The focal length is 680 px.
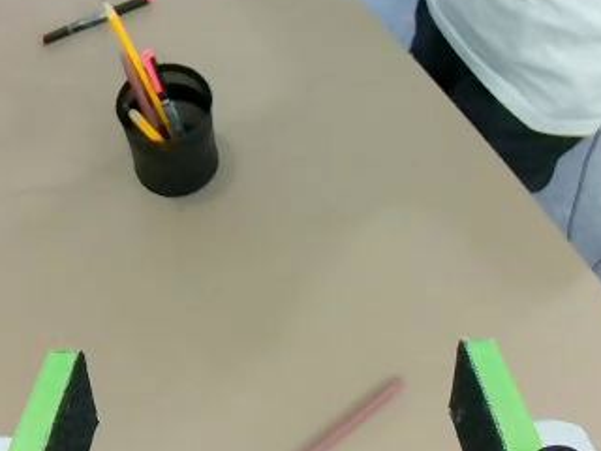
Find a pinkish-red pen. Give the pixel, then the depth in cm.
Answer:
(333,433), 54.2 cm

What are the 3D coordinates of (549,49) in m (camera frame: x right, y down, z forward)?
(0.292, -0.199, 0.738)

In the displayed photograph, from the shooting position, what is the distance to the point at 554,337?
58.9 centimetres

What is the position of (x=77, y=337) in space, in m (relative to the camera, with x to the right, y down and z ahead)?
(-0.192, 0.100, 0.567)

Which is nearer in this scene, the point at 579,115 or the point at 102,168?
the point at 102,168

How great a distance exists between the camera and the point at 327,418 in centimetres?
55.2

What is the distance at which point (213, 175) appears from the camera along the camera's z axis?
640mm

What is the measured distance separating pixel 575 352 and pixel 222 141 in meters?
0.39

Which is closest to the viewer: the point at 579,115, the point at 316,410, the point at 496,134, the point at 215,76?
the point at 316,410

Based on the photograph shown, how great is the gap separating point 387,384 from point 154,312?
209 mm

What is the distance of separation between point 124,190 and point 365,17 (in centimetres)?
33.0

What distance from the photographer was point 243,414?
0.55 meters

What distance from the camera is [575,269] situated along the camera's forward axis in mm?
617

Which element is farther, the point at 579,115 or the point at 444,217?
the point at 579,115

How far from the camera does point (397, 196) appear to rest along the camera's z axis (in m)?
0.64

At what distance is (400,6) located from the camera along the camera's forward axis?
2.01m

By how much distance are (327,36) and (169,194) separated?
25.2 centimetres

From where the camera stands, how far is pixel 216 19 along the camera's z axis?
2.382 ft

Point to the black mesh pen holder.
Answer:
(173,145)
